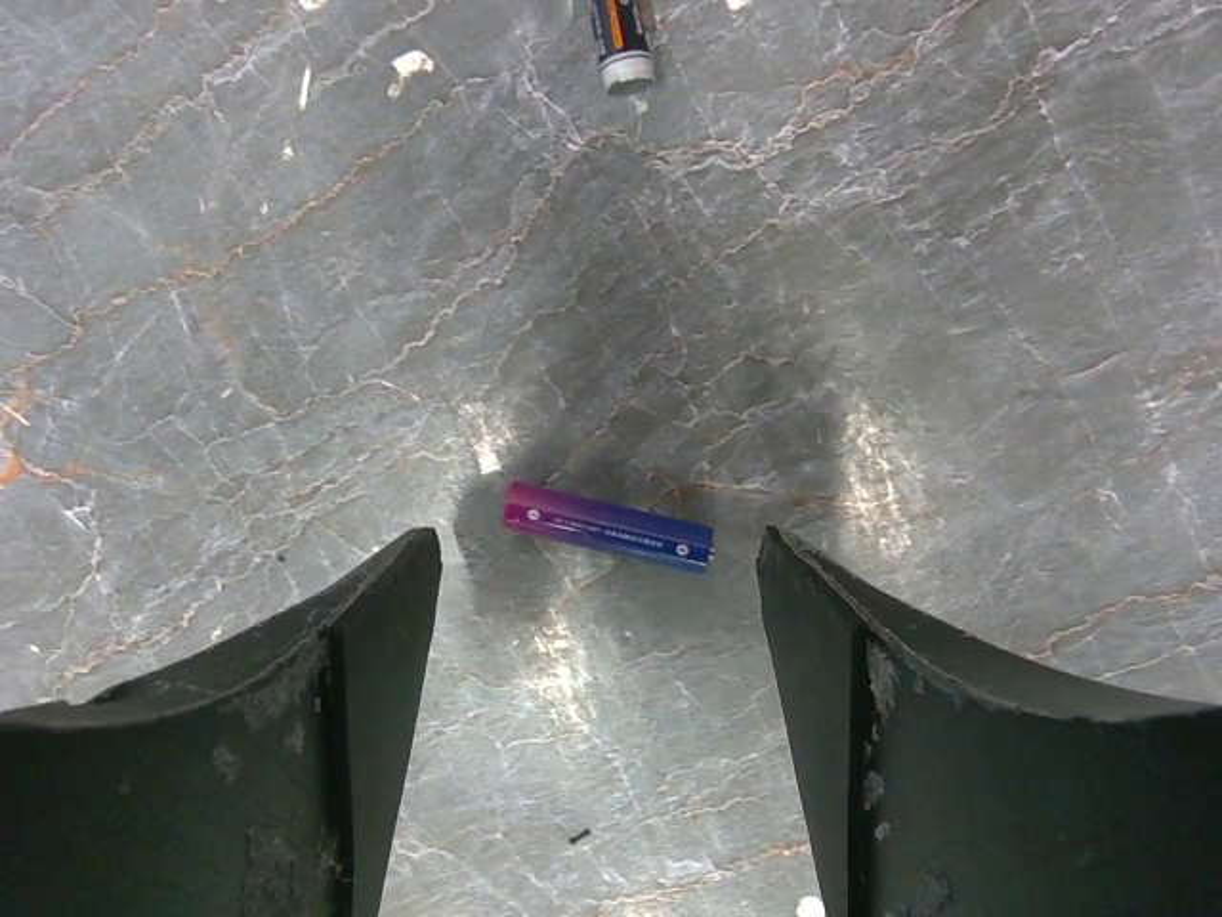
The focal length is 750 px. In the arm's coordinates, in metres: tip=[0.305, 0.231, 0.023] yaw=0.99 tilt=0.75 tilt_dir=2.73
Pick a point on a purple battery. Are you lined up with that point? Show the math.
Purple battery: at (537, 511)
Where the gripper would land if lowered vertically: (599, 546)
Gap right in the picture ≈ -0.013 m
Gap up in the picture ≈ 0.007 m
Picture right, in the arm's axes = (cos(yaw), sin(yaw)) = (cos(0.99), sin(0.99)) = (0.549, 0.836)
Picture up, in the arm's axes = (-sin(yaw), cos(yaw)) = (-0.836, 0.549)
Move = gap right · picture right + gap up · picture up = -0.013 · (0.549, 0.836) + 0.007 · (-0.836, 0.549) = (-0.013, -0.007) m
New position = tip + move = (0.305, 0.231) + (-0.013, -0.007) = (0.292, 0.224) m
Length of the move = √((-0.013)² + (-0.007)²) = 0.015 m
Lined up (within 0.02 m)? 0.015 < 0.02, so yes
